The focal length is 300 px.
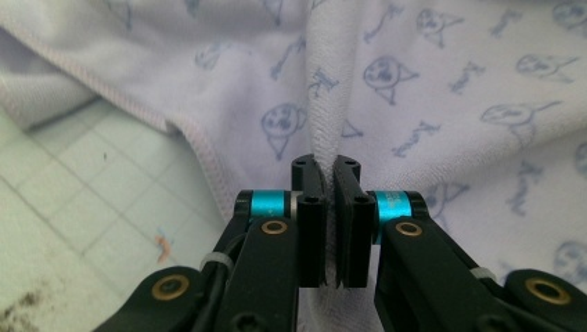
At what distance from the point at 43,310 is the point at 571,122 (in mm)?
211

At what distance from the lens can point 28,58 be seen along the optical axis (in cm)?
14.5

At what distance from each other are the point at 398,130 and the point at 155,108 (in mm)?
110

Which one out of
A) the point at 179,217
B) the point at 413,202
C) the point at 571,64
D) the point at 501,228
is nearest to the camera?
the point at 413,202

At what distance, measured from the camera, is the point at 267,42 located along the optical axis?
15.6 centimetres

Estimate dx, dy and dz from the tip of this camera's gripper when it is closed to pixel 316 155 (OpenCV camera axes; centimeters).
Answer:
(-0.2, -1.0, -0.8)

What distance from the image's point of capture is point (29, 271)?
0.374 ft

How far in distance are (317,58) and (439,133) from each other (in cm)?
5.9

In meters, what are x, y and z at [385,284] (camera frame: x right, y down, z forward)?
(0.023, 0.029, 0.072)

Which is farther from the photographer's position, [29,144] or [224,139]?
[29,144]

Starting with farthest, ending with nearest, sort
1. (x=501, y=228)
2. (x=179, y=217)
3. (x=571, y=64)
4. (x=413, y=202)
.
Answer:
(x=571, y=64) → (x=179, y=217) → (x=501, y=228) → (x=413, y=202)

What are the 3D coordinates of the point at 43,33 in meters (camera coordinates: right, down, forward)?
(-0.119, -0.063, 0.142)

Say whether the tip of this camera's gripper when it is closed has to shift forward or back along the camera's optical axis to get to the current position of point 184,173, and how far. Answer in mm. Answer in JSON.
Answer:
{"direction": "forward", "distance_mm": 21}

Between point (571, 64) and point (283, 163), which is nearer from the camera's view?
point (283, 163)

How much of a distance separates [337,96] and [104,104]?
11.9 centimetres

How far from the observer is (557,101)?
0.421 ft

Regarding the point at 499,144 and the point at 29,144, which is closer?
the point at 499,144

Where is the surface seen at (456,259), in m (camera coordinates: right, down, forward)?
(0.033, 0.019, 0.061)

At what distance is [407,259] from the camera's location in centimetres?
6.1

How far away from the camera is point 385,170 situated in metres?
0.11

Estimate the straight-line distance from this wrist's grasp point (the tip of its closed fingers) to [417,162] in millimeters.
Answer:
37

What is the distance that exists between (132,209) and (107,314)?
4.0cm

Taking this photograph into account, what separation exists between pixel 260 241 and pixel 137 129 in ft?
0.36

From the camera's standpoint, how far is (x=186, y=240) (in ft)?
0.39

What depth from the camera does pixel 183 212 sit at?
12.5 centimetres

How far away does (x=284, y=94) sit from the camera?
0.14m

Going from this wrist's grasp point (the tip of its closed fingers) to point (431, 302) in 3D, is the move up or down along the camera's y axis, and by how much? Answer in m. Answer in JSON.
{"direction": "down", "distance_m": 0.017}
